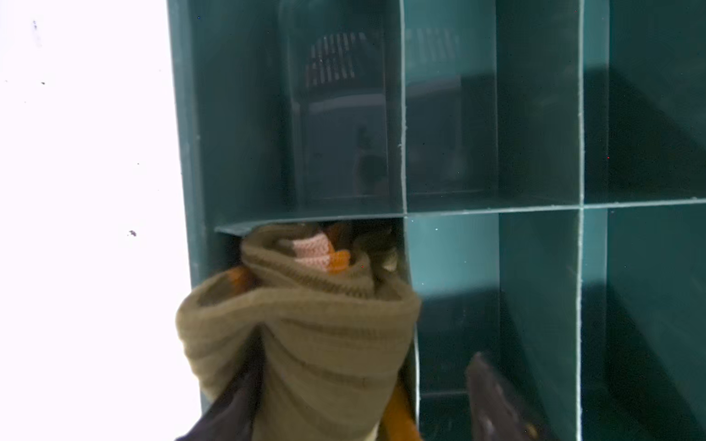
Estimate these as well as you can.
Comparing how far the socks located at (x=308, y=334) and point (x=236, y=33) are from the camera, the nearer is the socks located at (x=308, y=334).
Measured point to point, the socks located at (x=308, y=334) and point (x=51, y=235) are 192 millimeters apart.
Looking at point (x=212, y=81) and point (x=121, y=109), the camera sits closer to point (x=212, y=81).
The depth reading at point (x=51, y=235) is 183 millimeters.
